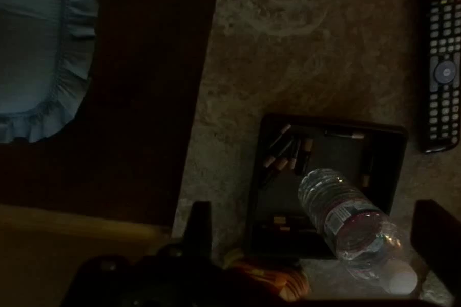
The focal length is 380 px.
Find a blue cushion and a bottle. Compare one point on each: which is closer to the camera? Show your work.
Blue cushion: pixel (5, 35), depth ≈ 46.4 cm
Bottle: pixel (365, 239), depth ≈ 32.5 cm
Comparison: 32.5 < 46.4
Closer to the camera: bottle
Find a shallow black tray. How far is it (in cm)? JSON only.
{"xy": [340, 152], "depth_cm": 46.3}
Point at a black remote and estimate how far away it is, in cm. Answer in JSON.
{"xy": [442, 10], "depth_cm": 40.8}
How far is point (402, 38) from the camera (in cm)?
43.8
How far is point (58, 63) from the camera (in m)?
0.490
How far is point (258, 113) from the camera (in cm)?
44.2
